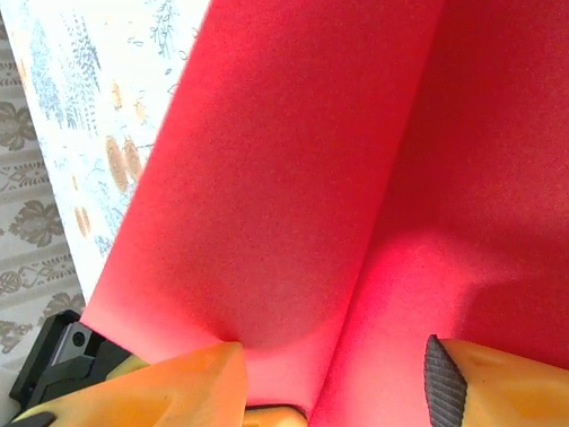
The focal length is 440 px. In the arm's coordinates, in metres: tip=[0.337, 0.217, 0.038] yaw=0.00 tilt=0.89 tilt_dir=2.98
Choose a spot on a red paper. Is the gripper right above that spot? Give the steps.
Red paper: at (531, 236)
Going straight down, the gripper lands at: (370, 341)
Offset right in the image ≈ 0.030 m
Offset up in the image ≈ 0.034 m
Image right, in the arm's axes = (cos(yaw), sin(yaw)) = (cos(0.00), sin(0.00)) = (1.000, 0.000)
Image up, in the arm's axes = (-sin(yaw), cos(yaw)) = (0.000, 1.000)
Move = offset right * image right + offset up * image up = 0.030 * (1.000, 0.000) + 0.034 * (0.000, 1.000) = (0.030, 0.034) m
New position = tip + move = (0.337, 0.217) + (0.030, 0.034) = (0.367, 0.251) m
Distance to move = sqrt(0.030^2 + 0.034^2) = 0.045 m
Lined up (within 0.02 m)? 0.045 >= 0.02, so no
